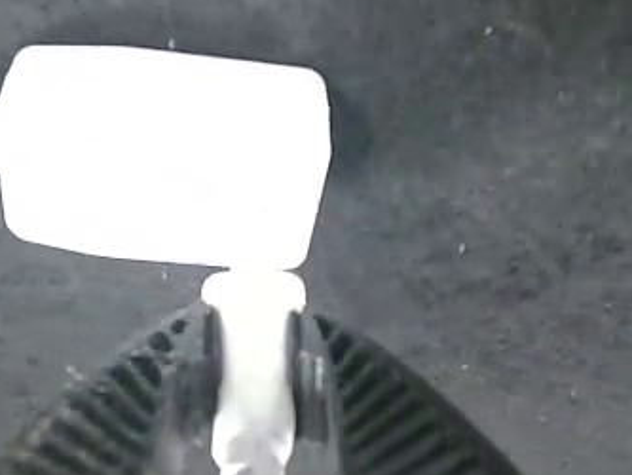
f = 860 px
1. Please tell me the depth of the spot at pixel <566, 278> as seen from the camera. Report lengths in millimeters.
169 mm
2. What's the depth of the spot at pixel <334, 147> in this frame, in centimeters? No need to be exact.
15 cm
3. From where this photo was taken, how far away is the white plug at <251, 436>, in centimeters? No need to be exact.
13 cm
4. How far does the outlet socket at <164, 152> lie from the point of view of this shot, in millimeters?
127 mm
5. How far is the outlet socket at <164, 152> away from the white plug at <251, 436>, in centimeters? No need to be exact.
4 cm
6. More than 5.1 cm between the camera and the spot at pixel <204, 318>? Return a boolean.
True
